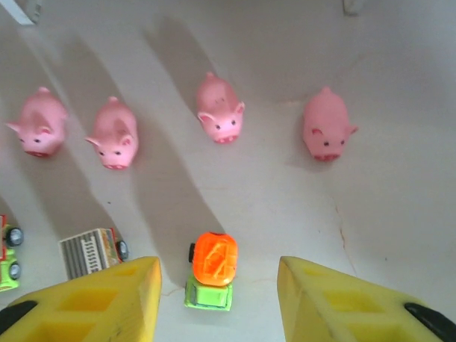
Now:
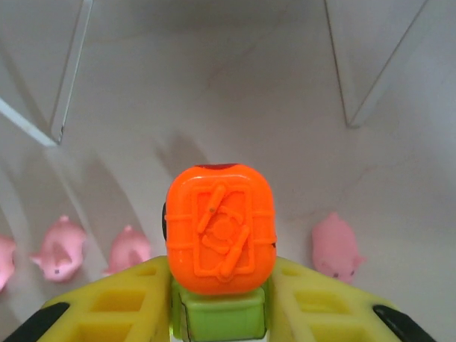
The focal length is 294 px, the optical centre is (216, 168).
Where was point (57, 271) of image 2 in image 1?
[37, 140]
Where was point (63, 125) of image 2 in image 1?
[39, 4]
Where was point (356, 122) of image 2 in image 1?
[354, 9]
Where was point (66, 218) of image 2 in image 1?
[45, 89]
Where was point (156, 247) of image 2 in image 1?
[142, 126]
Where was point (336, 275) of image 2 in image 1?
[327, 143]
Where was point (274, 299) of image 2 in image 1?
on the gripper
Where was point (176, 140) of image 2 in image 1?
[165, 23]
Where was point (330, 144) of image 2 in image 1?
[327, 31]
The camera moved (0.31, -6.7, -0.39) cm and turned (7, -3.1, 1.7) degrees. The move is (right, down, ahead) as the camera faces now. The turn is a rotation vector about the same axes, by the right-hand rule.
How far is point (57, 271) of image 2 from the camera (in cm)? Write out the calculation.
Same point in image 1: (37, 140)
Lens distortion: small
Without the rotation = (37, 140) rotated by (-7, 3.1, -1.7) degrees = (58, 181)
Disparity in y = 181 - 271 = -90 px
Pixels from centre = 181 - 168 = 13 px
Depth = (focal length * move down - pixels from centre * move ahead) / disparity = (294 * (-6.7) - 13 * (-0.39)) / (-90) = (-1969.8 - (-5.07)) / (-90) = -1964.73 / (-90) = 21.8 cm
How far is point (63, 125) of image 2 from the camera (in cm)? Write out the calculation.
Same point in image 1: (39, 4)
Lens distortion: small
Without the rotation = (39, 4) rotated by (-7, 3.1, -1.7) degrees = (65, 57)
Disparity in y = 57 - 125 = -68 px
Pixels from centre = 57 - 168 = -111 px
Depth = (focal length * move down - pixels from centre * move ahead) / disparity = (294 * (-6.7) - (-111) * (-0.39)) / (-68) = (-1969.8 - 43.29) / (-68) = -2013.09 / (-68) = 29.6 cm
